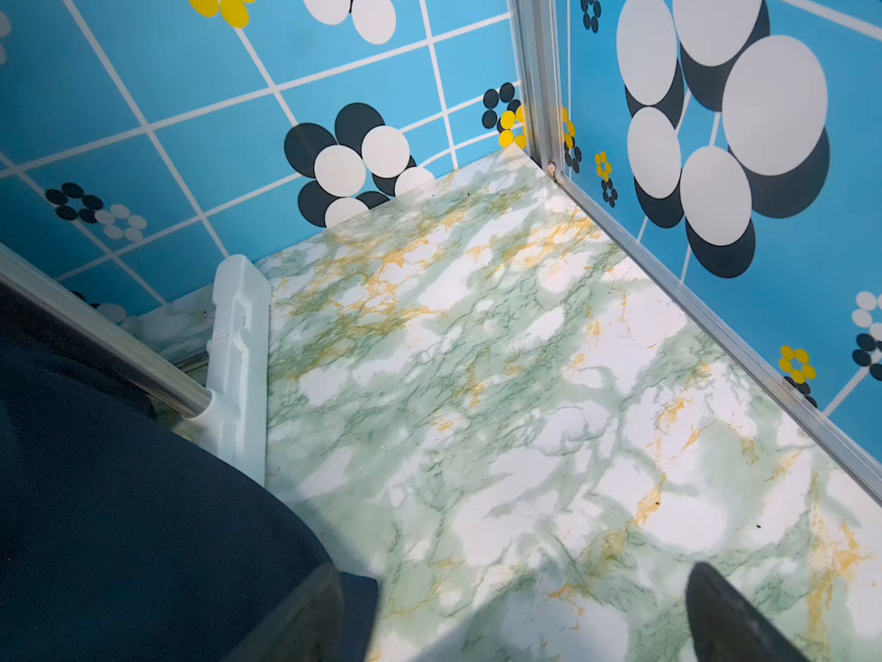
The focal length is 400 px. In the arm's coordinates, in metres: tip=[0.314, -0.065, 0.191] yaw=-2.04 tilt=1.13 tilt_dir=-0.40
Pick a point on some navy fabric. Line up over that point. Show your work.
Navy fabric: at (57, 504)
Where the gripper would land: (551, 649)
Offset right in the image ≈ -0.209 m
Offset up in the image ≈ 0.042 m
Image right, in the arm's axes = (cos(yaw), sin(yaw)) = (cos(-2.04), sin(-2.04)) = (-0.452, -0.892)
Image up, in the arm's axes = (-sin(yaw), cos(yaw)) = (0.892, -0.452)
Move = offset right × image right + offset up × image up = -0.209 × (-0.452, -0.892) + 0.042 × (0.892, -0.452) = (0.132, 0.167) m
Target = tip + move = (0.314, -0.065) + (0.132, 0.167) = (0.446, 0.102) m
Length of the move = √(0.132² + 0.167²) = 0.213 m
Already lined up (within 0.02 m)? 0.213 ≥ 0.02, so no
